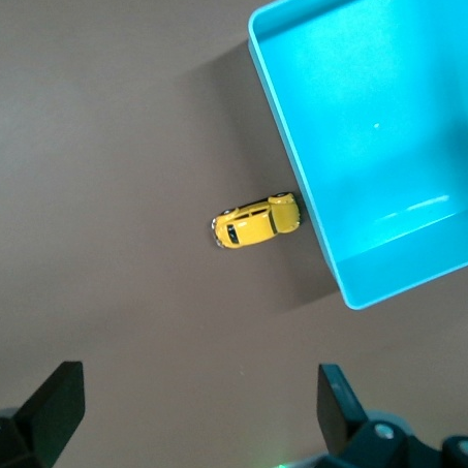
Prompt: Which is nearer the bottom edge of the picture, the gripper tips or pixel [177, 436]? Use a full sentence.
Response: Pixel [177, 436] is nearer the bottom of the picture than the gripper tips.

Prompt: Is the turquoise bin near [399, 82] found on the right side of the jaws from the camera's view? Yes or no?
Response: yes

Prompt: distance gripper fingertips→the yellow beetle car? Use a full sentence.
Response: Right now, the yellow beetle car is 32.1 cm from the gripper tips.

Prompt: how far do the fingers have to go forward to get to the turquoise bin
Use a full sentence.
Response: The remaining forward travel before the fingers are even with the turquoise bin is 33.4 cm.

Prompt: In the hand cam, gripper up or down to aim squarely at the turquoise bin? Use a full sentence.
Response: The gripper, to aim squarely at the turquoise bin, must move in the image up.

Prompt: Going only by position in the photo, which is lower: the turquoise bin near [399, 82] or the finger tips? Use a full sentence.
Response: The finger tips are lower in the photo.

